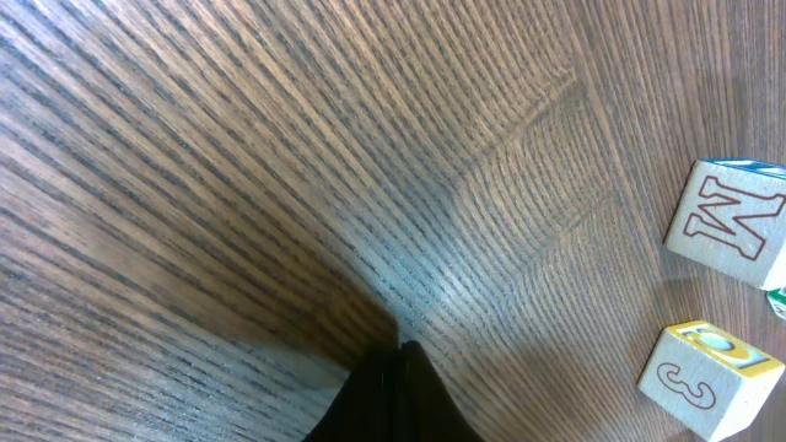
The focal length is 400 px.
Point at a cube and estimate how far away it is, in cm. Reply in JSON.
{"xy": [710, 376], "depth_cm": 14.3}
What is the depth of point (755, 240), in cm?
10.9
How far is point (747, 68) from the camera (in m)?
0.116
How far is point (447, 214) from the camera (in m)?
0.089
